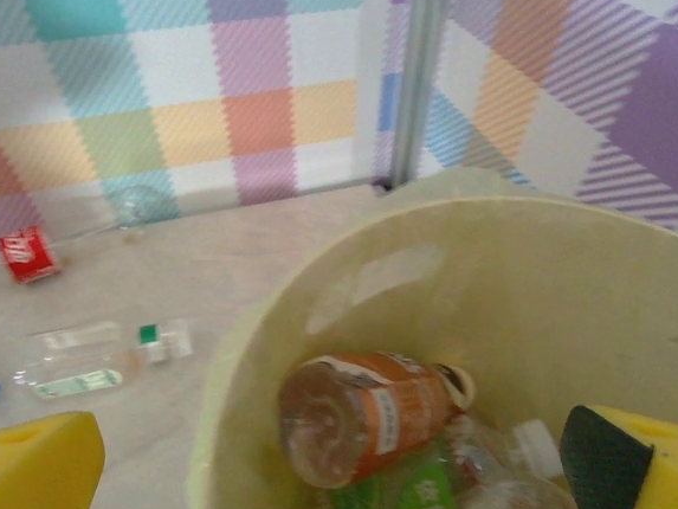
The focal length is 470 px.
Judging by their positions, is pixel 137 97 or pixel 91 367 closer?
pixel 91 367

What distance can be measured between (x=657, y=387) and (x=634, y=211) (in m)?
0.160

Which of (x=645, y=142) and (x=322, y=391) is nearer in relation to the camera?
(x=322, y=391)

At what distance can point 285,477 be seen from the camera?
0.242 m

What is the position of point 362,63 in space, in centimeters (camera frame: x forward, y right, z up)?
(60.3, 3.0, 24.7)

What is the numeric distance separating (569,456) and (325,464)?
0.135 m

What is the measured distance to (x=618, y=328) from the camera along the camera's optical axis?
262mm

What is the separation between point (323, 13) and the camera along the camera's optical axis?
0.543 metres

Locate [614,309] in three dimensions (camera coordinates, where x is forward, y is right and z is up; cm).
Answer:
(25.8, 15.1, -3.0)

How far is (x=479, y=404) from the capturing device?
1.106 feet

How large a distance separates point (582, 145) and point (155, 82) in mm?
455

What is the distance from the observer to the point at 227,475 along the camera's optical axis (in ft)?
0.518

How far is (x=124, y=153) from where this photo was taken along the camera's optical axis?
1.906ft

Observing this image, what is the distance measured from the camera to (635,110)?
0.348 m

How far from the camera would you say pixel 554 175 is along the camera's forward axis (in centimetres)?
44.1

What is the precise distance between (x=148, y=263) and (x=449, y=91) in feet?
1.455

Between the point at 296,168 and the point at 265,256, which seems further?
the point at 296,168

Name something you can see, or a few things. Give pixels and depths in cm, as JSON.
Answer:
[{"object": "metal corner post", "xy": [413, 79], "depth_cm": 61.3}, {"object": "orange-labelled bottle", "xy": [372, 417], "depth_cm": 20.0}, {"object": "pale yellow bin", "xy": [342, 251], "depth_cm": 21.8}]
